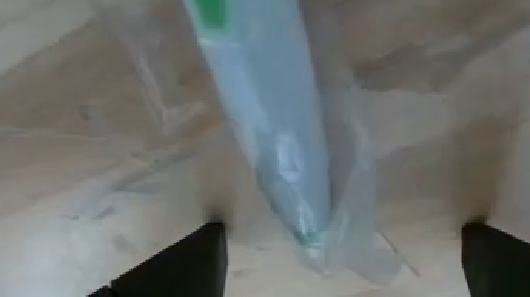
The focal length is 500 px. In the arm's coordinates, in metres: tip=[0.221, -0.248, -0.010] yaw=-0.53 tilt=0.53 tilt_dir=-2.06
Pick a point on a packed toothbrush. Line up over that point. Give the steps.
Packed toothbrush: pixel (250, 70)
Where the gripper would land: (345, 231)
Error right in the picture ≈ -0.018 m
Error up in the picture ≈ 0.046 m
Picture right, in the arm's axes = (cos(yaw), sin(yaw)) = (cos(-0.53), sin(-0.53)) = (0.863, -0.506)
Picture up, in the arm's axes = (-sin(yaw), cos(yaw)) = (0.506, 0.863)
Move = error right × picture right + error up × picture up = -0.018 × (0.863, -0.506) + 0.046 × (0.506, 0.863) = (0.008, 0.049) m
New position = tip + move = (0.221, -0.248) + (0.008, 0.049) = (0.229, -0.199) m
Distance to move = √(0.008² + 0.049²) = 0.050 m
Lined up already (within 0.02 m)? 0.050 ≥ 0.02, so no
